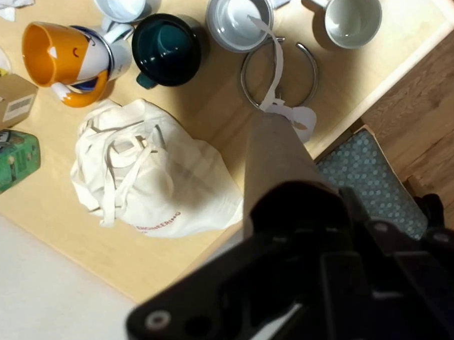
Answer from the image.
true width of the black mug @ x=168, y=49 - 101 millimeters
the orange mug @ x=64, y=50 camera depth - 484 millimeters
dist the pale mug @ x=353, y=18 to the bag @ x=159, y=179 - 391 millimeters
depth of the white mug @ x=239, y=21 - 552 millimeters
